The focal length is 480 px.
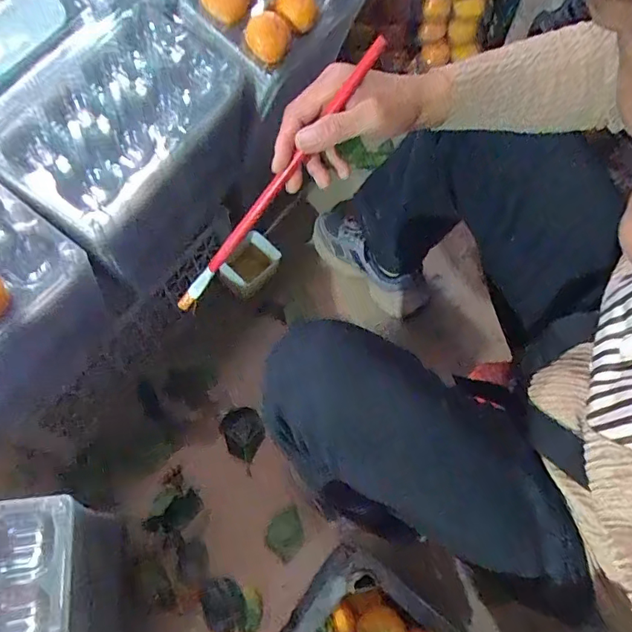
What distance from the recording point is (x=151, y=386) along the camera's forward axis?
77.8 cm

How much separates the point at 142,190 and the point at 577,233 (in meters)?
0.454

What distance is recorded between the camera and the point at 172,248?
726 millimetres

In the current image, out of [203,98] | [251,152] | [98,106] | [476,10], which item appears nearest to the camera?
[98,106]

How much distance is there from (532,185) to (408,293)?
0.370 m

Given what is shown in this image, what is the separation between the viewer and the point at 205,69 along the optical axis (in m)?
0.553

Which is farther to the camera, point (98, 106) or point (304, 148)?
point (98, 106)

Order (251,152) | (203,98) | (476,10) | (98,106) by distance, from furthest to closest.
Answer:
(476,10) > (251,152) > (203,98) > (98,106)

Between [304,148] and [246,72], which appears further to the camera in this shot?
[246,72]

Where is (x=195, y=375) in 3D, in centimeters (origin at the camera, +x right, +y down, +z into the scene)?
(-20.7, 10.2, 82.1)

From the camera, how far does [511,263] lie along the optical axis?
0.532m

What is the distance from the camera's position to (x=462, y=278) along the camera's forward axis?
0.897m

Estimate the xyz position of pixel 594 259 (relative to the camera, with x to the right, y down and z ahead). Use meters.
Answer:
(0.282, -0.057, 0.482)

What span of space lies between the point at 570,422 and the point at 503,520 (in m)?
0.101

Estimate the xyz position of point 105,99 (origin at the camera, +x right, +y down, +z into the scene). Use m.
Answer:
(-0.216, -0.223, 0.490)

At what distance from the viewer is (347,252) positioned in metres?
0.873

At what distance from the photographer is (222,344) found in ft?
2.743

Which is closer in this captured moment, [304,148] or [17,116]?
[304,148]

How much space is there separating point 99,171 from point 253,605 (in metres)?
0.607

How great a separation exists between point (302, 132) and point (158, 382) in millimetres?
562

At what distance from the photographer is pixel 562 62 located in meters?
0.393

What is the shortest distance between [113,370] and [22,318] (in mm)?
280

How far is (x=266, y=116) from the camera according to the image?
669 mm
